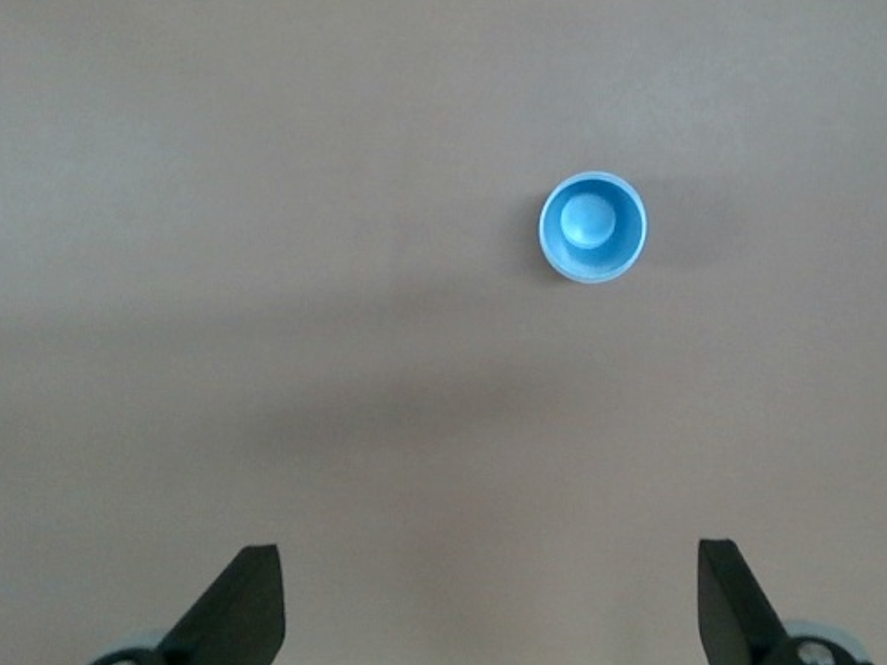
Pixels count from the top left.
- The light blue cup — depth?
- Around 0.611 m.
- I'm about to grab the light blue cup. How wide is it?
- Around 0.090 m.
